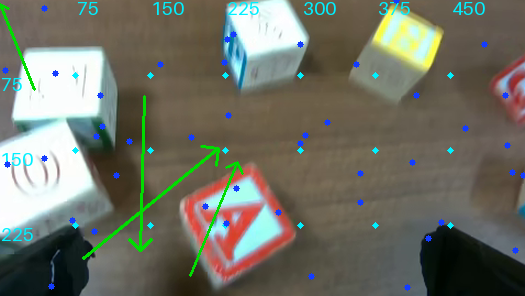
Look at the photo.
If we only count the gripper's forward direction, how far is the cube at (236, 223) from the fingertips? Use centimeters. 3
